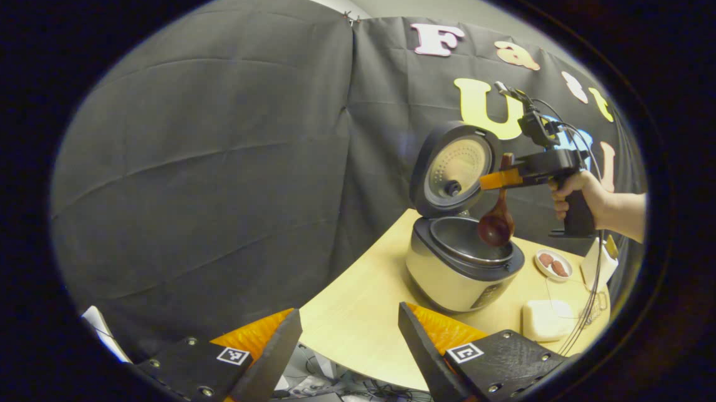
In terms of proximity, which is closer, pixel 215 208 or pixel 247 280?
pixel 215 208

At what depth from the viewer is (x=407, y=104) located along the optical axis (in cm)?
87.8

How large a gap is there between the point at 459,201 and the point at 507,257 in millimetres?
230

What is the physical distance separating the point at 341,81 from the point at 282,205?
758 millimetres

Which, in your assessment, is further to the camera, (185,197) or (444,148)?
(185,197)

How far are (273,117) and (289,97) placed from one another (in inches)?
4.98

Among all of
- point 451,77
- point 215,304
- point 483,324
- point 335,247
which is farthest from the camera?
point 335,247

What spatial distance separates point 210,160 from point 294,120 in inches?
14.81

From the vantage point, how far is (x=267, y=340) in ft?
0.258

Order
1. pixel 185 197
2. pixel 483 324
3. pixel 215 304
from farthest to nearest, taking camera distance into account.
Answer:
pixel 215 304
pixel 185 197
pixel 483 324

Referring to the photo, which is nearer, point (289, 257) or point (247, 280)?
point (247, 280)

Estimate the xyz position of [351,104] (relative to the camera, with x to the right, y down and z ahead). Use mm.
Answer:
(-30, -581, 951)

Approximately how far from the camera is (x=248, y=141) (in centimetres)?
60.5

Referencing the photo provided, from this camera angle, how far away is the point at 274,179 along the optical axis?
72.1 centimetres

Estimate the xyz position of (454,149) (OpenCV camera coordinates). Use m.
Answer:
(0.218, -0.134, 0.404)

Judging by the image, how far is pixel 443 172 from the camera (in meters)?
0.445

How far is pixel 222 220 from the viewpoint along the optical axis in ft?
1.903

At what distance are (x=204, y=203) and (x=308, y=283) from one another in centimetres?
70.3

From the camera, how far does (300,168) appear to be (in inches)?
31.65

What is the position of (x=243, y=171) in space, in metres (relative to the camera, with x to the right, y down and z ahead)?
(-0.398, -0.127, 0.615)

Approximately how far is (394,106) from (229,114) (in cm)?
74.2

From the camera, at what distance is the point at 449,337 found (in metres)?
0.078

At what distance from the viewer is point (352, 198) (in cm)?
112.0
